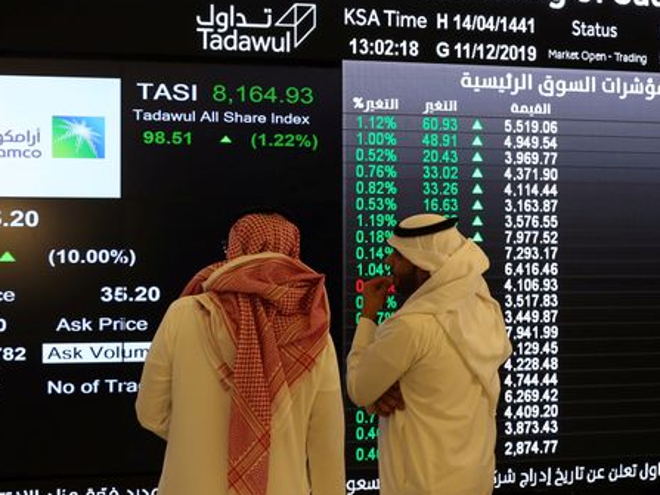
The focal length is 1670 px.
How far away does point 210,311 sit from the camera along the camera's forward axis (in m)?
4.20

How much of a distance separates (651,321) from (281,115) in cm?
178

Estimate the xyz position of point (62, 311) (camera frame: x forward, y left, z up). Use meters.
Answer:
(6.14, 0.99, -0.24)

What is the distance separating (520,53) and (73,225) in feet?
6.36

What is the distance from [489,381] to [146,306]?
1.69m

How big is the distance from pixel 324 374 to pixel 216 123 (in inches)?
86.0

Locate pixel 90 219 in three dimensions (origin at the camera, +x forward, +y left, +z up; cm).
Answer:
(616, 89, 10)

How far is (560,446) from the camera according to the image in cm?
679

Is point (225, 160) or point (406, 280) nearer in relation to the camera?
point (406, 280)

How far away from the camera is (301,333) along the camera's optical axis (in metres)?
4.26

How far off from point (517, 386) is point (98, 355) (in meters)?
1.71

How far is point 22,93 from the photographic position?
6.08 m

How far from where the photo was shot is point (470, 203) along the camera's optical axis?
6682 mm

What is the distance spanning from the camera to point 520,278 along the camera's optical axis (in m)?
6.74

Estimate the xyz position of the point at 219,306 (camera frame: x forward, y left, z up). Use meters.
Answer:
(4.20, 0.28, -0.15)

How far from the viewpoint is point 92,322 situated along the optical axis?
618 centimetres

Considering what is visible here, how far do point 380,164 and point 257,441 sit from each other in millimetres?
2542

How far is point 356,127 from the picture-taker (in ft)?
21.3

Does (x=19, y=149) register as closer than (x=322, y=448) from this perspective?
No

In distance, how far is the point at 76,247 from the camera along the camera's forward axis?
613cm
